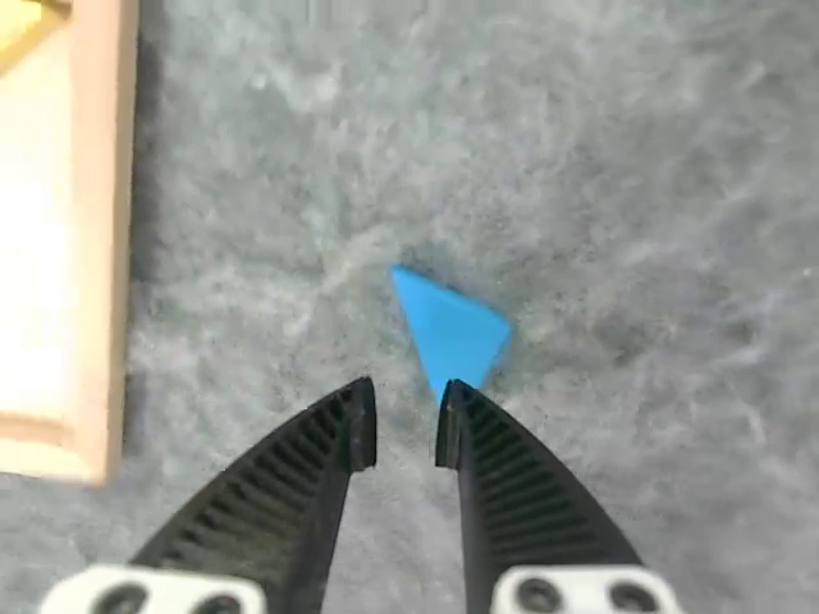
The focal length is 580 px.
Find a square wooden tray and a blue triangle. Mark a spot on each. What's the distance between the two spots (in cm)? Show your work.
Square wooden tray: pixel (67, 96), depth ≈ 13.1 cm
Blue triangle: pixel (458, 335), depth ≈ 14.8 cm
Offset across the image ≈ 10.5 cm
Depth offset = 14.8 − 13.1 = 1.7 cm
Total distance = √(offset across the image² + depth offset²) = √(10.5² + 1.7²) = 10.6 cm
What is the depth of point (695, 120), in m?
0.141
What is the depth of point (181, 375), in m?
0.152
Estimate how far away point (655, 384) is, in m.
0.159
